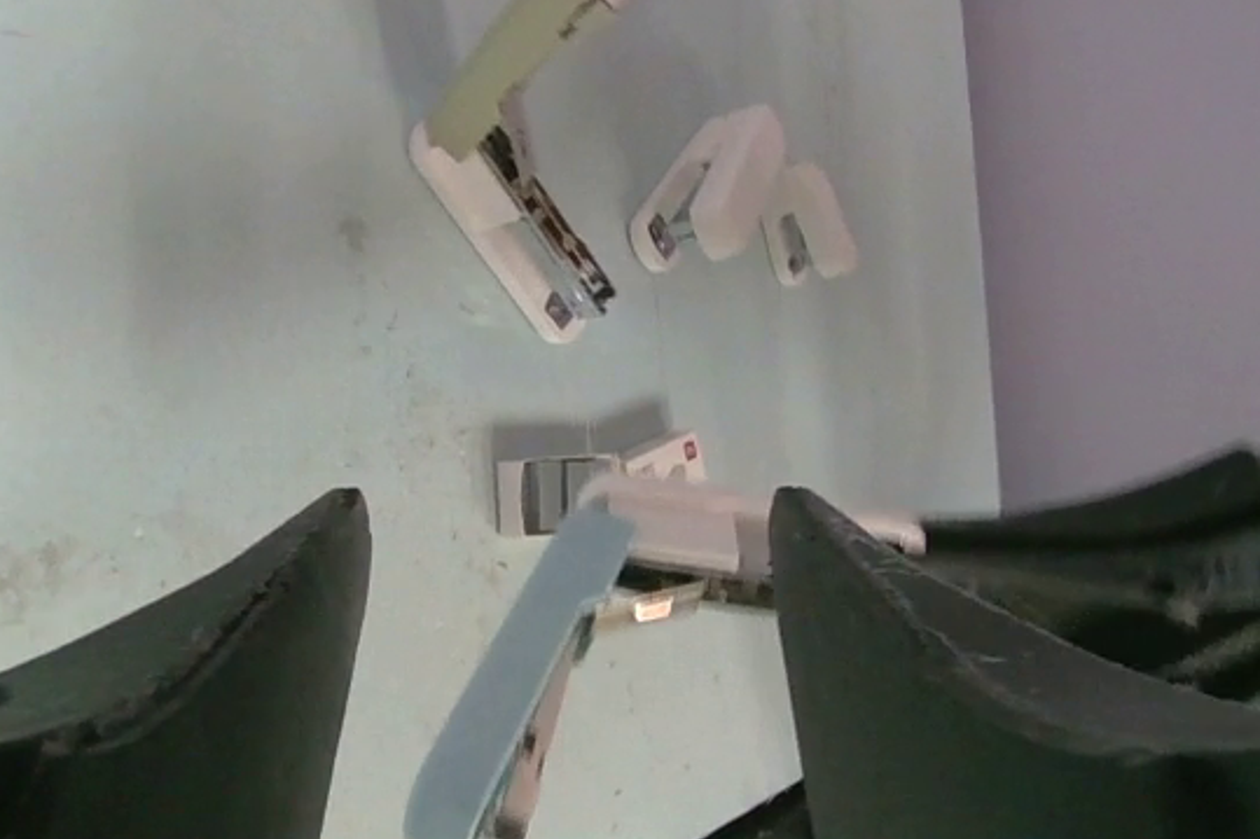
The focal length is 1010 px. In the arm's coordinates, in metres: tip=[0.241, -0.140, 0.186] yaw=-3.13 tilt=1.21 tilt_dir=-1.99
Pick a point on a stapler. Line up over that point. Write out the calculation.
Stapler: at (471, 139)
Going straight down, the gripper lands at: (80, 513)
Gap right in the image ≈ 0.107 m
Gap up in the image ≈ 0.128 m
Image right, in the arm's axes = (cos(yaw), sin(yaw)) = (cos(-3.13), sin(-3.13)) = (-1.000, -0.012)
Image up, in the arm's axes = (-sin(yaw), cos(yaw)) = (0.012, -1.000)
Move = gap right × image right + gap up × image up = 0.107 × (-1.000, -0.012) + 0.128 × (0.012, -1.000) = (-0.105, -0.129) m
Target = tip + move = (0.241, -0.140) + (-0.105, -0.129) = (0.136, -0.269) m
Distance to move = √((-0.105)² + (-0.129)²) = 0.166 m
Already lined up (within 0.02 m)? 0.166 ≥ 0.02, so no
